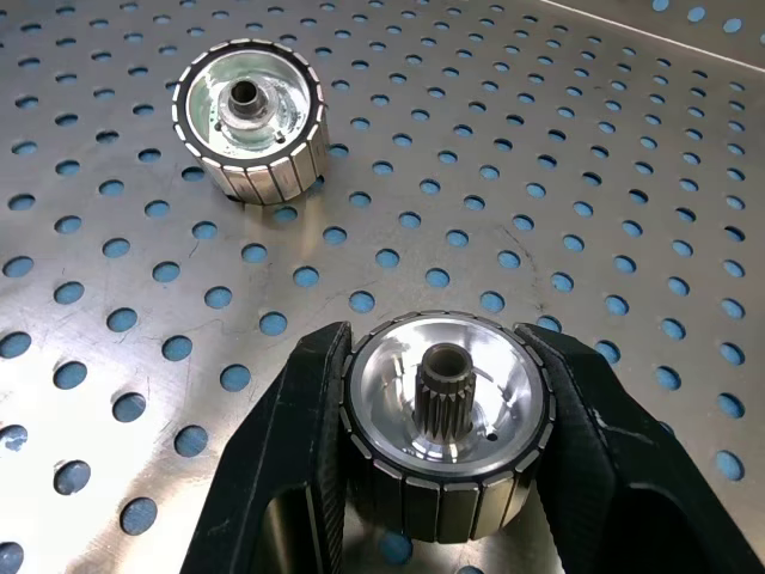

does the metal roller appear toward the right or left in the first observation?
left

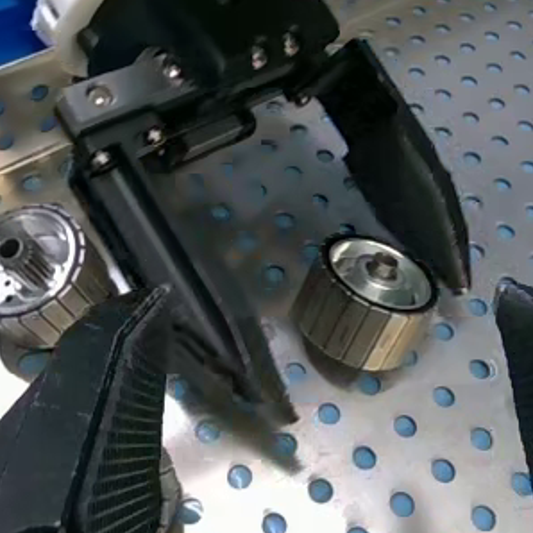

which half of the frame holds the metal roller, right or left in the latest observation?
right

